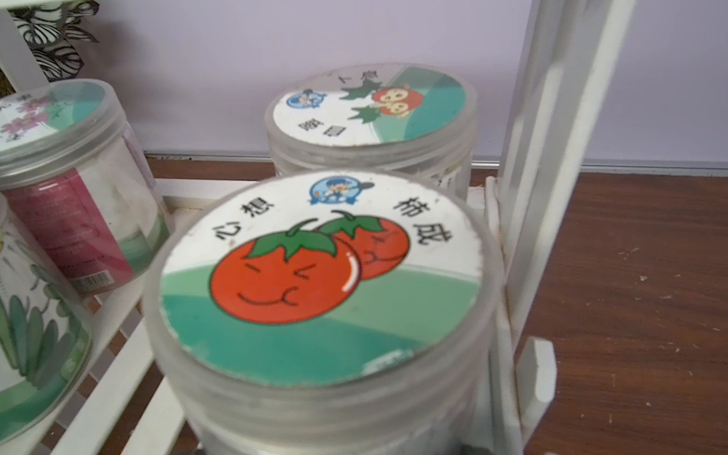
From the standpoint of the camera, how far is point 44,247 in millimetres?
189

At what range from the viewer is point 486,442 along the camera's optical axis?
0.460 feet

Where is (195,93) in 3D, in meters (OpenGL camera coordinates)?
(-0.258, 0.189, -0.578)

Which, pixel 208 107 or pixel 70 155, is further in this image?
pixel 208 107

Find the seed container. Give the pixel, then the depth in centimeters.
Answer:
(321,274), 9.0 centimeters

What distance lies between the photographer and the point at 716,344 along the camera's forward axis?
1.075ft

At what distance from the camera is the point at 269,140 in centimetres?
17.6

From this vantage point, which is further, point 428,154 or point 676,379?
point 676,379

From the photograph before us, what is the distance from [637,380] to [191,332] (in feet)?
1.120

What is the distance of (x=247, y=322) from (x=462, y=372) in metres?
0.046

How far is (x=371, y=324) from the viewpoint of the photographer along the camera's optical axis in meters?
0.079

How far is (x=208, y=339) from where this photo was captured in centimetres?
7.7

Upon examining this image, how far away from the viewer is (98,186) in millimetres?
192

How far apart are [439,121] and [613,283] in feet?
1.006

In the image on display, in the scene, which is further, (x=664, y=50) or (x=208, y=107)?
(x=208, y=107)

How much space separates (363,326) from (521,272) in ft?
0.343

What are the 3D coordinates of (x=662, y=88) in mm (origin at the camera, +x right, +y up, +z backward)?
(314, 137, -465)

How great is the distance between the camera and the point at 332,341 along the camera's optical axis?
7.6 cm
